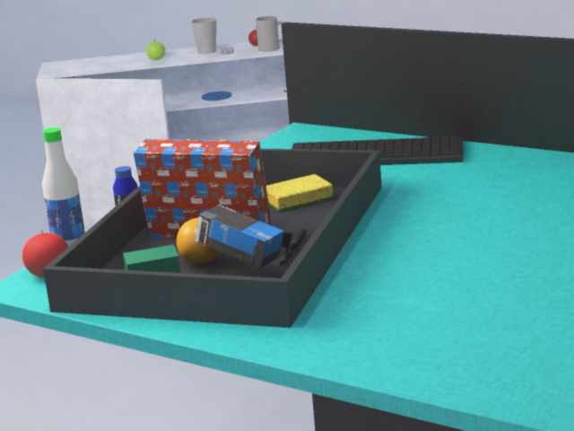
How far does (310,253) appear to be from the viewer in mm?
1911

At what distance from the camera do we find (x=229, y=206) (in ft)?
6.95

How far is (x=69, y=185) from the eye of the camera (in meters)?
2.09

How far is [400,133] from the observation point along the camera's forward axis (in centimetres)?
265.5

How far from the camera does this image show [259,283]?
71.29 inches

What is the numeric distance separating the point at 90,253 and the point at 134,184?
23.8cm

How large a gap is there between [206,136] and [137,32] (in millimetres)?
1888

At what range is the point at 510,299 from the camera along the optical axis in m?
1.85

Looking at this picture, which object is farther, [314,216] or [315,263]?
[314,216]

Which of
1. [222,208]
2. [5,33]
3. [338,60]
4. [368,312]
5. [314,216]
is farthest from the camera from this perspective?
[5,33]

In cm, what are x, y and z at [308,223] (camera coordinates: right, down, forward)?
(3.9, 1.4, 220.4)

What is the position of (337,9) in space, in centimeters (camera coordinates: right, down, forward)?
(21.3, -86.3, 514.4)

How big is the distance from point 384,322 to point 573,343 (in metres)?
0.28

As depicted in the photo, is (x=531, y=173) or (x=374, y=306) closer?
(x=374, y=306)

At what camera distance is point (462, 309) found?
72.26 inches

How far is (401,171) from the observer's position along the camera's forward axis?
7.967ft

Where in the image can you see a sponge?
(299, 193)

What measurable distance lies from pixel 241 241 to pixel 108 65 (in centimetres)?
225.7
